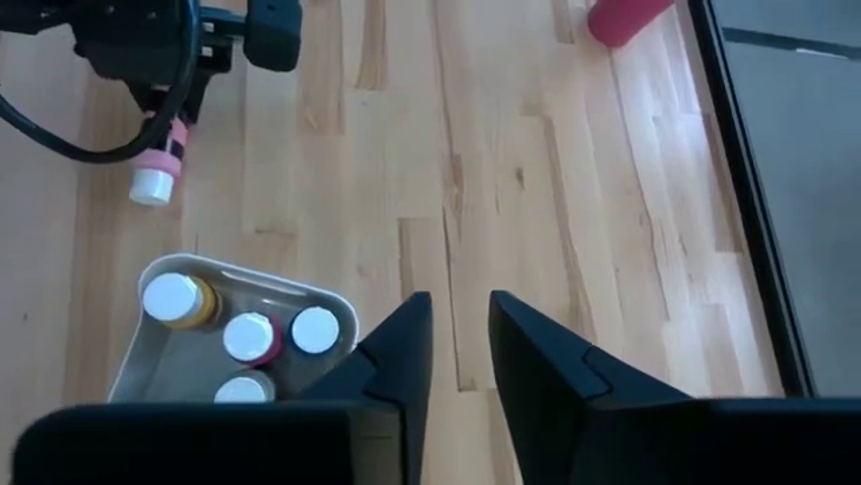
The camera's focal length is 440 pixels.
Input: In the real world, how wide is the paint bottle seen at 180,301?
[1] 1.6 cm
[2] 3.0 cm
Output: [2] 3.0 cm
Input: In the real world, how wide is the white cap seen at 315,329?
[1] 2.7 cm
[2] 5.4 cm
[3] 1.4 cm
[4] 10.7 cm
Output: [1] 2.7 cm
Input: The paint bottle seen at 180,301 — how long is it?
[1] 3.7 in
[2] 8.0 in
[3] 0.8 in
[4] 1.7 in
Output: [4] 1.7 in
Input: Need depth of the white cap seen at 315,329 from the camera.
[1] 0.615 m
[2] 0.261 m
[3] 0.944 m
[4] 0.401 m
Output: [2] 0.261 m
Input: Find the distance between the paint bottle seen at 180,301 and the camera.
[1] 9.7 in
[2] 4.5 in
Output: [1] 9.7 in
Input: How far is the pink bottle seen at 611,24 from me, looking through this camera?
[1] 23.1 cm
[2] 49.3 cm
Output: [2] 49.3 cm
